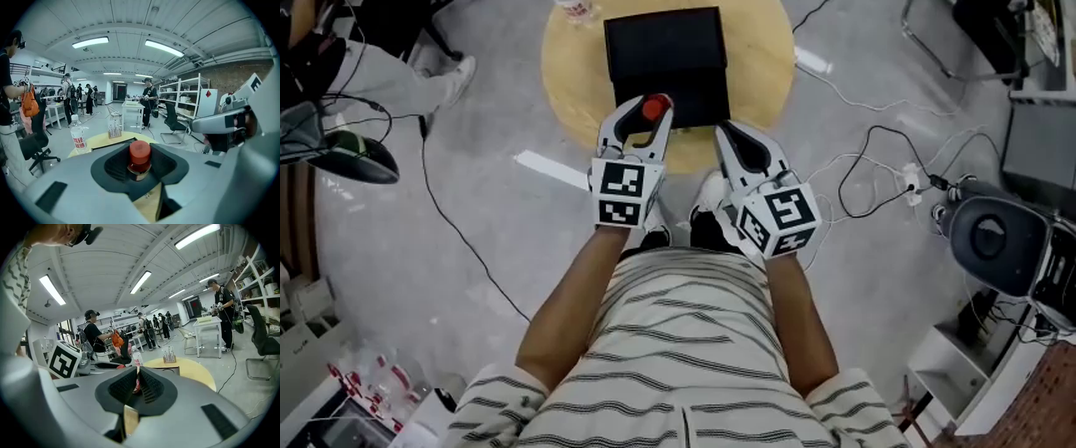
In camera coordinates, the point at (99, 74) has a depth of 419 centimeters.
The point at (90, 80) lies at roughly 440 centimeters from the camera.
Comparing the point at (184, 90) with the point at (84, 128), the nearer to the camera is the point at (84, 128).
The point at (154, 132) lies at roughly 202 centimeters from the camera.
As for the point at (116, 79) and the point at (92, 96), the farther away is the point at (116, 79).
distance from the point at (154, 132) to the point at (99, 74) is roughly 541 centimeters
